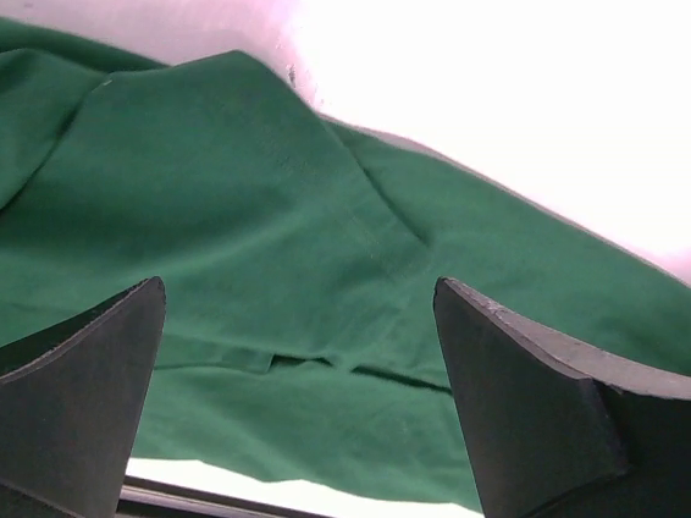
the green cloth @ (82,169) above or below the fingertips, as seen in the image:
above
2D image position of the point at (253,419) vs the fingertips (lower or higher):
lower
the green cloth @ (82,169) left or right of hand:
left
